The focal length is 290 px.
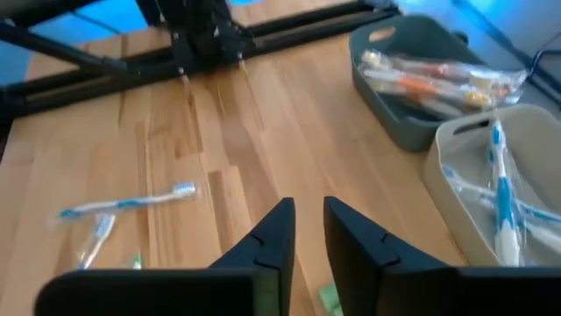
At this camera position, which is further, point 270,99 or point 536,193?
point 270,99

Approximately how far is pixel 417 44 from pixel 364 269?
0.489m

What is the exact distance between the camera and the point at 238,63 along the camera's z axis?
0.517m

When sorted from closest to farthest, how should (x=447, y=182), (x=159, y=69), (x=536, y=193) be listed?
(x=447, y=182) < (x=536, y=193) < (x=159, y=69)

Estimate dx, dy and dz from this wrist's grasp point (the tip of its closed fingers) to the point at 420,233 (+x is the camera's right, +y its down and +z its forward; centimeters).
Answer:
(15.2, 7.4, 23.3)

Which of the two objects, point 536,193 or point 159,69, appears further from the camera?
point 159,69

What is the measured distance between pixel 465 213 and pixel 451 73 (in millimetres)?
193

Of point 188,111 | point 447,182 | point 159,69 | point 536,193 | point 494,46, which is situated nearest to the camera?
point 447,182

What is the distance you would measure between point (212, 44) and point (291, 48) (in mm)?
148

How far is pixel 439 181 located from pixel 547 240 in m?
0.114

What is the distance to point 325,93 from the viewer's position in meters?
0.474

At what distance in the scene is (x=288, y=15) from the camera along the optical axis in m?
0.574

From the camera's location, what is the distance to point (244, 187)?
39.0 centimetres

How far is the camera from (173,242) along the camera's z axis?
1.164 feet

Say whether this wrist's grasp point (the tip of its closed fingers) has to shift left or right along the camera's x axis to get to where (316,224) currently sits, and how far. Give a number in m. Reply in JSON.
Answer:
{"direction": "right", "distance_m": 0.027}

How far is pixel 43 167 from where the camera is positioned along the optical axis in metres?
0.430

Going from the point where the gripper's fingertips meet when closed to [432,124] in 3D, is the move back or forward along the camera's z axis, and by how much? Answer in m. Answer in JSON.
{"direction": "forward", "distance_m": 0.222}

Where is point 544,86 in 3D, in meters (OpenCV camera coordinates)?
(1.400, -0.385, 1.518)

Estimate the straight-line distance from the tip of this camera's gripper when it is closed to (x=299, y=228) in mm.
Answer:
256

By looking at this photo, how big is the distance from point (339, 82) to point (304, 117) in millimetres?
97

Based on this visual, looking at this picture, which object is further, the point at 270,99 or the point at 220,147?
the point at 270,99

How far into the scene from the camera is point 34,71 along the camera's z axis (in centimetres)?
54.8

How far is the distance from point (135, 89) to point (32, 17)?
0.895 ft

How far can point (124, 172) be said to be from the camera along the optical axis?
0.416m

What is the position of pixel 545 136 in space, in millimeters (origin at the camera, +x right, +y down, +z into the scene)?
(304, -25, 328)

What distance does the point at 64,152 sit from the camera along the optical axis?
44.4cm

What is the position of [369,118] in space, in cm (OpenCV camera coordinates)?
(13.0, -6.2, 44.1)
